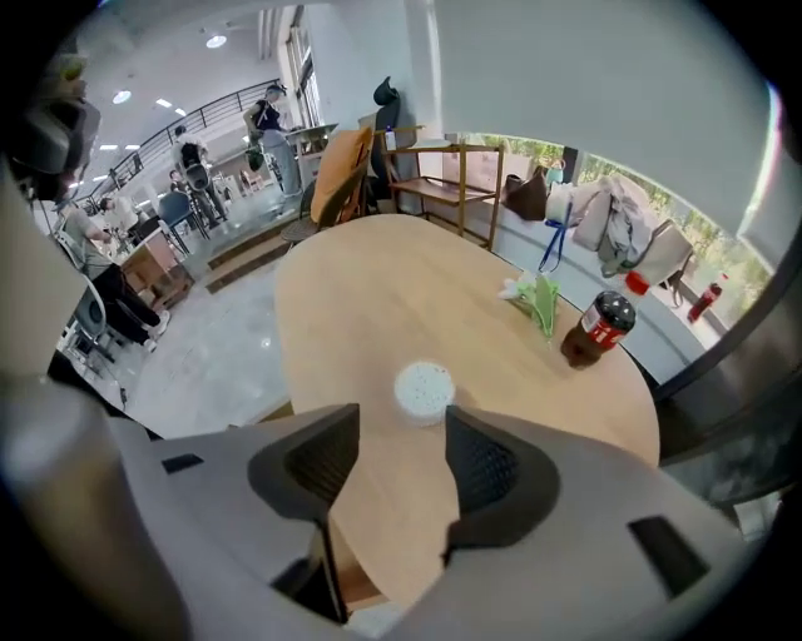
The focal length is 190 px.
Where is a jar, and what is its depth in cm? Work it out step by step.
Position in the image: (424, 391)
Edges: (396, 400), (453, 386)
Apparent span = sqrt((453 - 396)**2 + (400 - 386)**2) = 59 px
Real span ~ 5.7 cm
Distance from the camera = focal length * real span / apparent span = 190 * 5.7 / 59 = 18.4 cm
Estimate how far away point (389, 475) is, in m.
0.176
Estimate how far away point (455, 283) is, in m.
0.372
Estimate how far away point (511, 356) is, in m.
0.257
